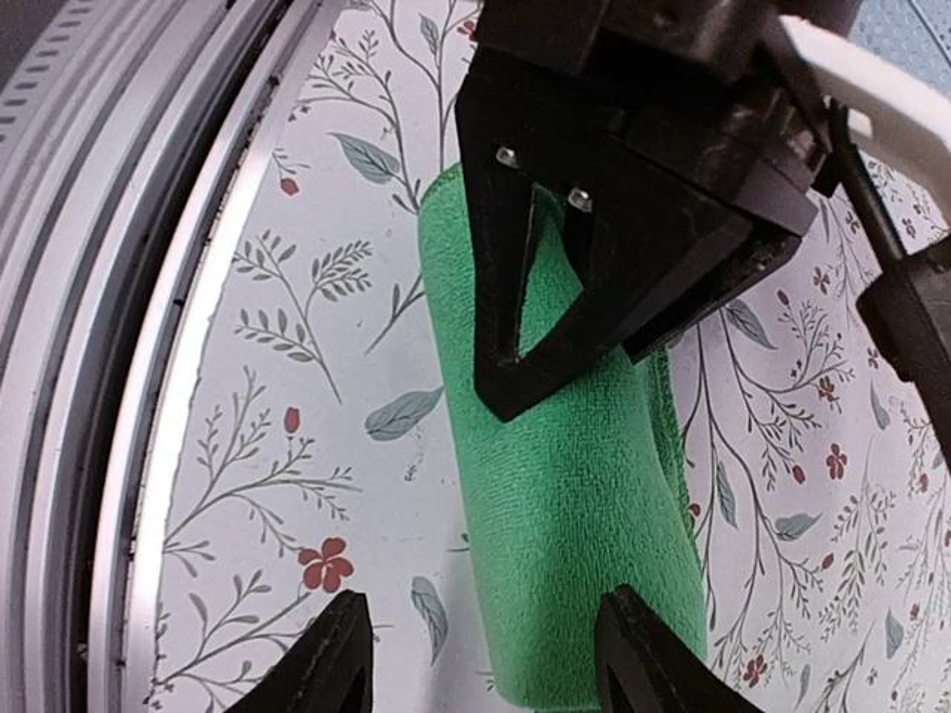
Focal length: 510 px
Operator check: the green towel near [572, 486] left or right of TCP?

right

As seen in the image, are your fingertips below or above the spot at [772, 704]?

above

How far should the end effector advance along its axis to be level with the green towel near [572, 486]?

~24 mm

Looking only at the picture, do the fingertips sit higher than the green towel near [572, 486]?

no

